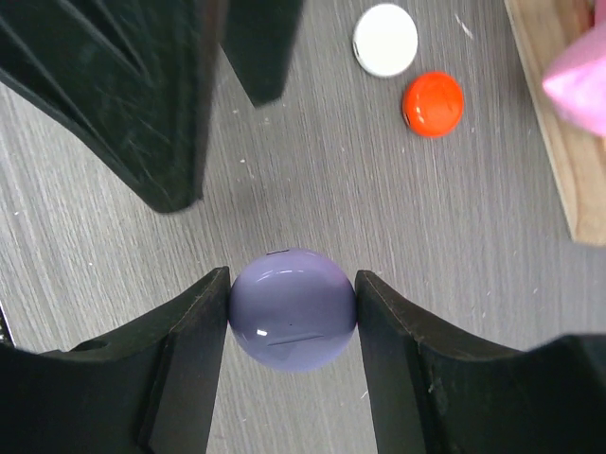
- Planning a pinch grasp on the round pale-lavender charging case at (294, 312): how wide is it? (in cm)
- Looks like 4.5 centimetres.
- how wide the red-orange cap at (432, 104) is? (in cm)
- It's about 4.9 centimetres across.
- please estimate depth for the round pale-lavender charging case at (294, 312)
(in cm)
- Somewhere near 12.8 centimetres.
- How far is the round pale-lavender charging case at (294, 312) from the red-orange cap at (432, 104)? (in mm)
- 223 millimetres or so.
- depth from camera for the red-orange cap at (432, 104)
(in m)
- Its depth is about 0.281 metres.
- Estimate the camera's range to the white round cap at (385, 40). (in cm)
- Its depth is about 26.6 centimetres.
